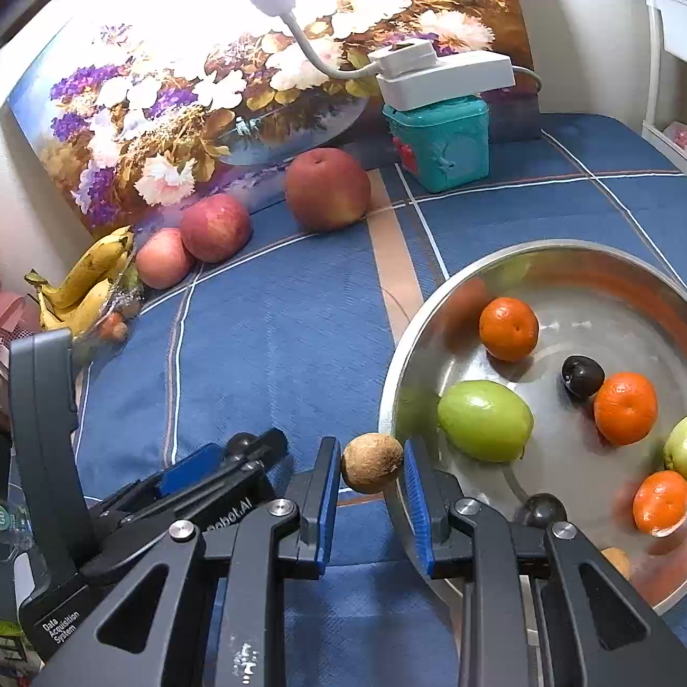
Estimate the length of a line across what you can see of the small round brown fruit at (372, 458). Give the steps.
Physical size ≈ 2.5 cm
Edges: (370, 494), (374, 432)
Size in the image = sqrt((374 - 370)^2 + (494 - 432)^2) = 62 px
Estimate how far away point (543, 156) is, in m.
0.259
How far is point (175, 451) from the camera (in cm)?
21.9
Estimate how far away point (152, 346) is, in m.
0.280
